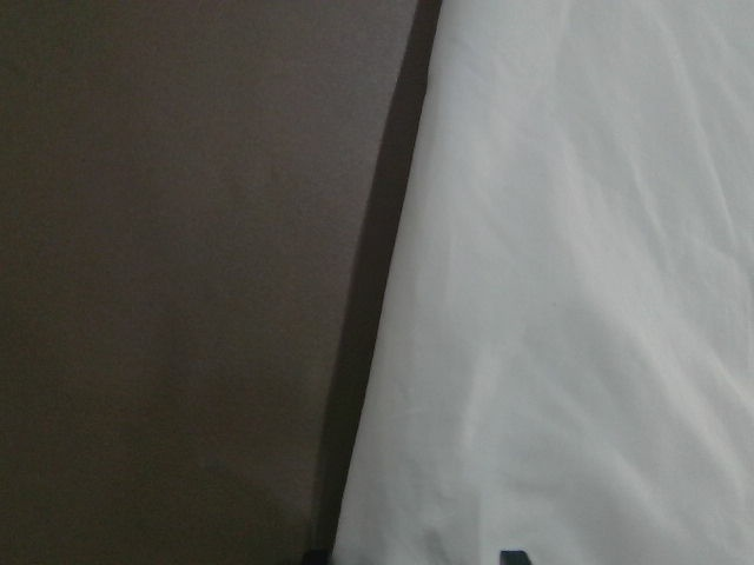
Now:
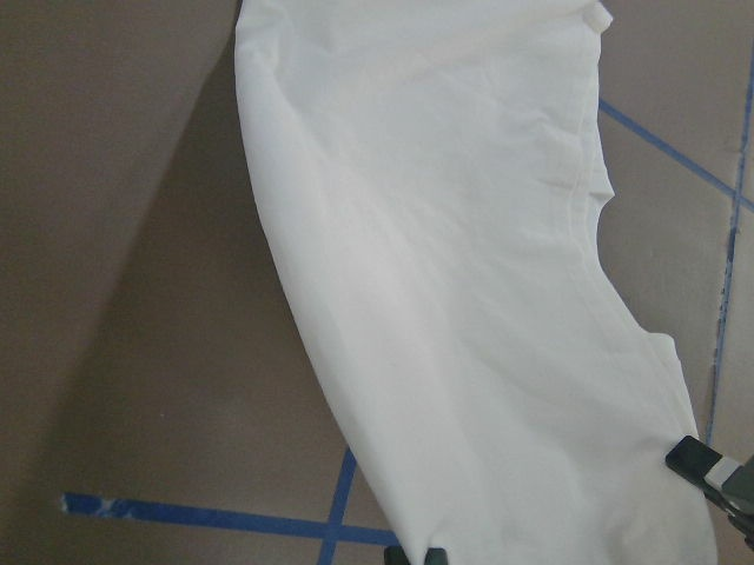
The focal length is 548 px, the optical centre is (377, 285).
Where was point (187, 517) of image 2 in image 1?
out of view
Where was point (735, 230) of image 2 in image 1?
out of view
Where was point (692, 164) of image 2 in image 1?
out of view
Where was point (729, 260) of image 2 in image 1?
out of view
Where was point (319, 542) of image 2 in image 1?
out of view
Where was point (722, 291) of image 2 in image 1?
out of view
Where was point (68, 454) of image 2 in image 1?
out of view
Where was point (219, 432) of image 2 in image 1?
out of view
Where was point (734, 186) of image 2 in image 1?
out of view
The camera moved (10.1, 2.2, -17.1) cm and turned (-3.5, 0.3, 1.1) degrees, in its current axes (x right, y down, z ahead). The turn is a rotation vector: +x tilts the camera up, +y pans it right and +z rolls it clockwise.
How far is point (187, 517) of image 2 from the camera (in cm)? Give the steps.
In image 1: out of view, so can't triangulate
Depth by eye ≈ 32.3 cm
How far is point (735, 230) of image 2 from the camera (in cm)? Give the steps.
In image 1: out of view, so can't triangulate
Depth by eye ≈ 60.9 cm
